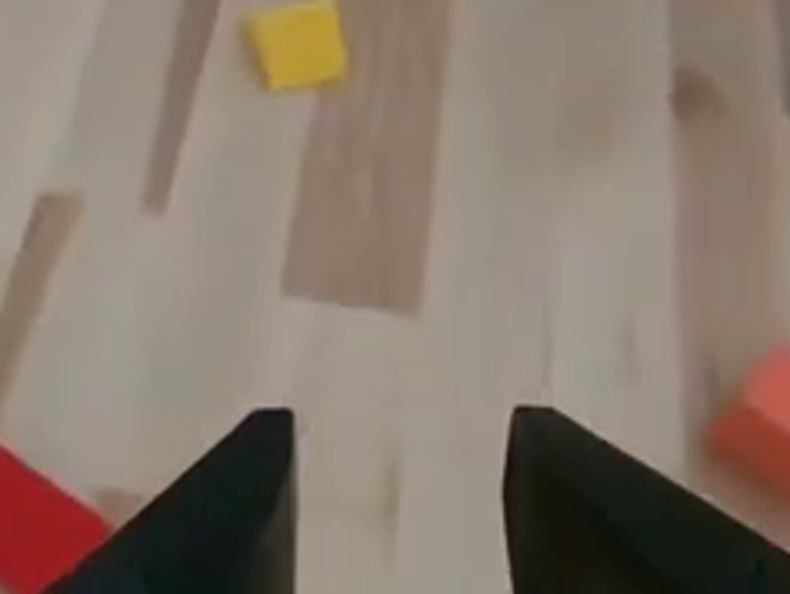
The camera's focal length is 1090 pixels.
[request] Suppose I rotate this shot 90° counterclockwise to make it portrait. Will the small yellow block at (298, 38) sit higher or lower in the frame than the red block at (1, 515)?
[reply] higher
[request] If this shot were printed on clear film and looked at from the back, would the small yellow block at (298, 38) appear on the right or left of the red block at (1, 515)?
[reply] left
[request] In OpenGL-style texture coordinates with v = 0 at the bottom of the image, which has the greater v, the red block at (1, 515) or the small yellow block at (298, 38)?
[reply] the small yellow block
